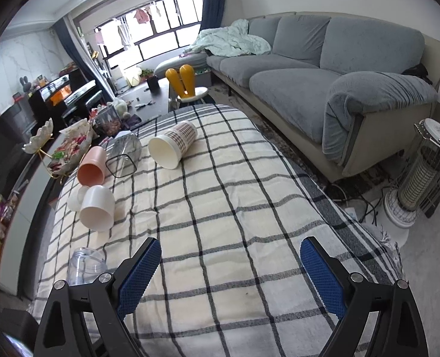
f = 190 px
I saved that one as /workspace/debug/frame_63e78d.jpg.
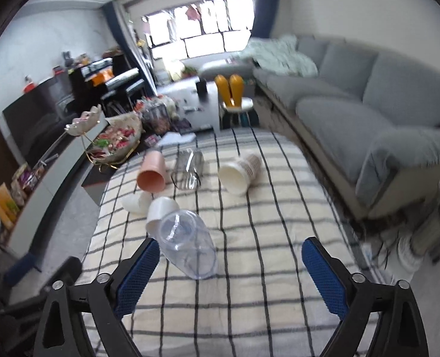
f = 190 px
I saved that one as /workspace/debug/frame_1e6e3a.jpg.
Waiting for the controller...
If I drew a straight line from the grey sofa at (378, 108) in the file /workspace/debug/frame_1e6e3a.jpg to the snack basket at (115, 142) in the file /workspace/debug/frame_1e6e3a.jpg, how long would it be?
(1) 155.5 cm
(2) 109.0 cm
1
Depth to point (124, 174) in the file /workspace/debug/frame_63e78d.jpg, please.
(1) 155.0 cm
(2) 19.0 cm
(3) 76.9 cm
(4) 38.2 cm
4
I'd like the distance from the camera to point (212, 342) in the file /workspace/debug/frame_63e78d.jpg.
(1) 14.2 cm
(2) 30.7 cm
1
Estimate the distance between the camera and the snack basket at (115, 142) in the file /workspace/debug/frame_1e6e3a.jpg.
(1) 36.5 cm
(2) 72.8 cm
2
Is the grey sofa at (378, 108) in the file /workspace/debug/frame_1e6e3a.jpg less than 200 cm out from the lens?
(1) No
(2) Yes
2
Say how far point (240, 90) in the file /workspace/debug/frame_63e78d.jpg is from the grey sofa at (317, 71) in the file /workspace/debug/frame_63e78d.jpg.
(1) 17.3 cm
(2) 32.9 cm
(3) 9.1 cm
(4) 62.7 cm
4
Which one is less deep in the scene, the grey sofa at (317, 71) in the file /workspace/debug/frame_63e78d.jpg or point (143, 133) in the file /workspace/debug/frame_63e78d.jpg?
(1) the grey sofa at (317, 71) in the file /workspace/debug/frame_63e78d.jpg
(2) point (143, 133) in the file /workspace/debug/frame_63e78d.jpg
2
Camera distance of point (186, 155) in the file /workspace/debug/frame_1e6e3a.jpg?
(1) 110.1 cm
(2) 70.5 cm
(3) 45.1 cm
3
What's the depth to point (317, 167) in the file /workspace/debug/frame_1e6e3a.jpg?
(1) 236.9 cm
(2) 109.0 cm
2
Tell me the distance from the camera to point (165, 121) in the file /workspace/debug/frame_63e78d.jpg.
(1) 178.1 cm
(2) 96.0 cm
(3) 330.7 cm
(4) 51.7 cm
4
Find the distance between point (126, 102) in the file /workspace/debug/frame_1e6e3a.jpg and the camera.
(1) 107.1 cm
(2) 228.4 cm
2
